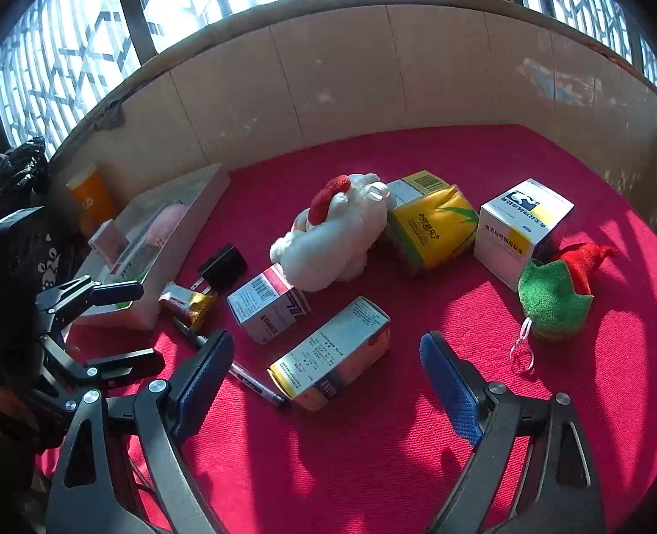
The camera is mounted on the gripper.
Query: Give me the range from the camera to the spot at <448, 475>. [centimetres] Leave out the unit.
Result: 9.4
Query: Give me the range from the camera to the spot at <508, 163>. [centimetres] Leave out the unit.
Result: 27.2
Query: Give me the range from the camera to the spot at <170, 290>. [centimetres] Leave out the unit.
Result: 21.9
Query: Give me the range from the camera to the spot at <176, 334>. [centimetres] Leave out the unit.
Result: 21.0
